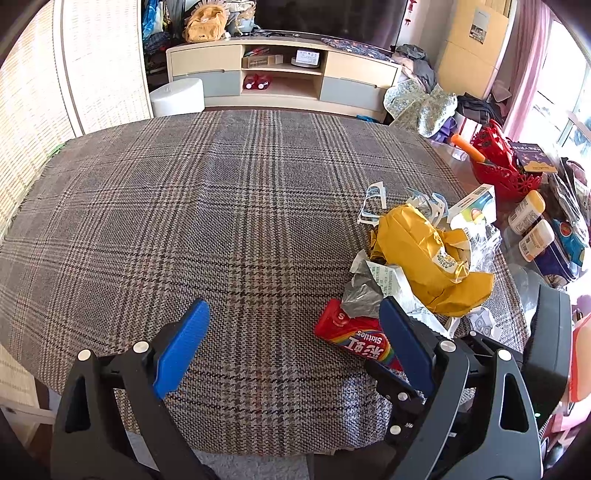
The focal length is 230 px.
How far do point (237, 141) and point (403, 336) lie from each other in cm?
34.8

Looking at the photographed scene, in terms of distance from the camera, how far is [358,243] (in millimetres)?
243

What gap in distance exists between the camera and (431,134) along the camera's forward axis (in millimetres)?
1138

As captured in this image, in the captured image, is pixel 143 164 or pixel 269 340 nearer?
pixel 269 340

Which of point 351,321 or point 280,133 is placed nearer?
point 351,321

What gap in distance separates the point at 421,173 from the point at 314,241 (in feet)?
0.869

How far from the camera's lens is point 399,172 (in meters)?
0.339

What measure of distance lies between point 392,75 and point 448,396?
1.601 meters

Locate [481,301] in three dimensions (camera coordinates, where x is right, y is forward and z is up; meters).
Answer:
(0.151, 0.133, -0.051)

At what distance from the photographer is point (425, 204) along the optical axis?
247 millimetres

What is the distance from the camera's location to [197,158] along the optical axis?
30.0cm

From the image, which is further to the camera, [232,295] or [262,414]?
[232,295]

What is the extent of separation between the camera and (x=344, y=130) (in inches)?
15.76

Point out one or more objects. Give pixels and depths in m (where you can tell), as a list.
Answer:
- TV cabinet (281,78): 1.341 m
- bottle (355,336): 0.158 m
- red basket (502,170)
- plaid tablecloth (222,207): 0.251 m

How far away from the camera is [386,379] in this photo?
0.135 metres

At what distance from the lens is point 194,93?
96.2cm

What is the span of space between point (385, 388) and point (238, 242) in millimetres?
189

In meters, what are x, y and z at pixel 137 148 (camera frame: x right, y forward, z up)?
(-0.282, 0.312, 0.161)
